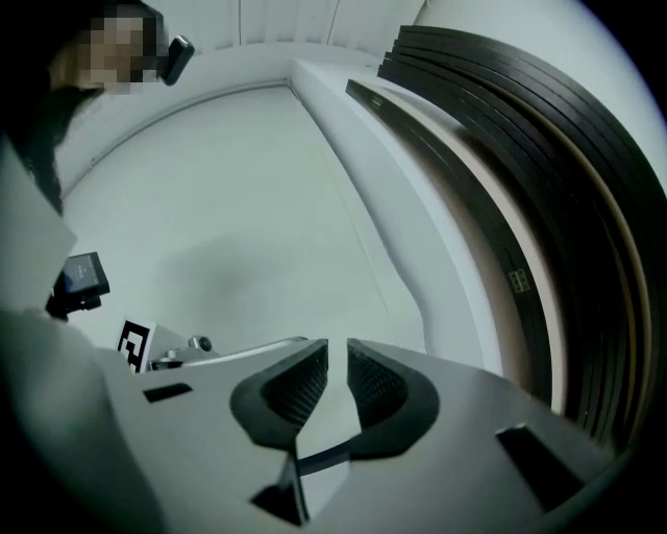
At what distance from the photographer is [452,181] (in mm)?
332

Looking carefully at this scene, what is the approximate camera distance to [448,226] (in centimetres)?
36.3

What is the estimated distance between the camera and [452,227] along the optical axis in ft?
1.184

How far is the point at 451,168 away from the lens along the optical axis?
32.0 cm

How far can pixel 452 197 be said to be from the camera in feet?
1.136

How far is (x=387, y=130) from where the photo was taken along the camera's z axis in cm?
42.9
